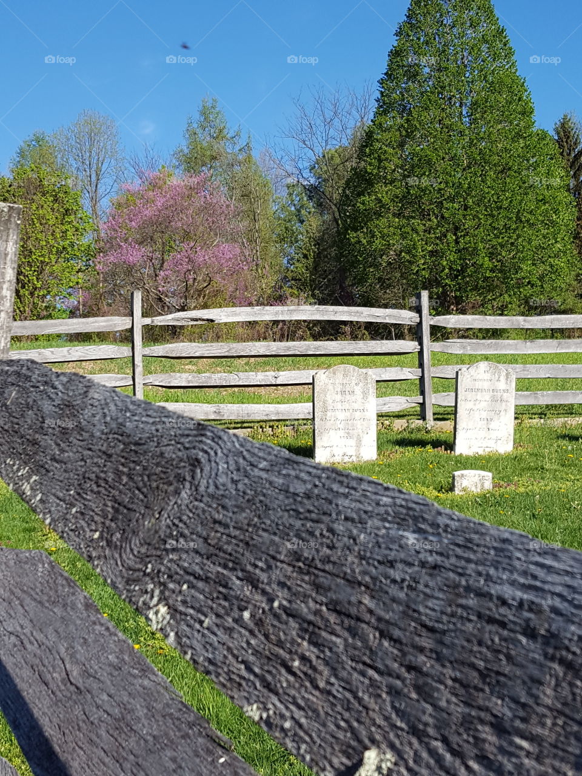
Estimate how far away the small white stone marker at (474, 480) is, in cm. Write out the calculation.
Edge pixels: (452, 482), (492, 480)
Actual size across the view ~ 38.4 cm
Apparent size = sqrt((492 - 452)**2 + (482 - 480)**2) = 40 px
Focal length ~ 680 px
Distance from the camera = focal length * actual size / apparent size = 680 * 38.4 / 40 = 652.8 cm
